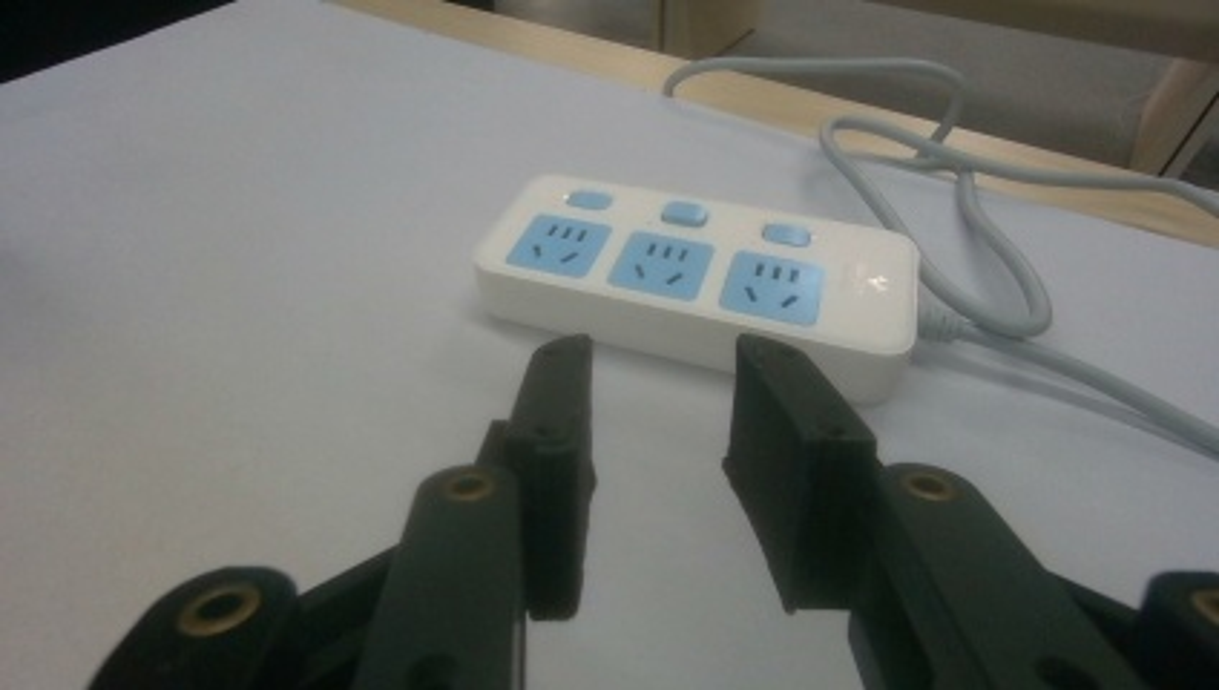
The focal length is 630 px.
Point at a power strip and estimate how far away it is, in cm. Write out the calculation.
Pixel: (648, 268)
Endpoints: (497, 228), (917, 327)
Span in the image = √((917 − 497)² + (327 − 228)²) = 432 px
Real span ≈ 16.3 cm
Distance from the camera = focal length × real span ÷ span in the image = 630 × 16.3 ÷ 432 = 23.8 cm
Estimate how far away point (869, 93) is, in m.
1.74
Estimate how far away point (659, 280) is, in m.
0.23
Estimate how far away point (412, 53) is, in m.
0.45
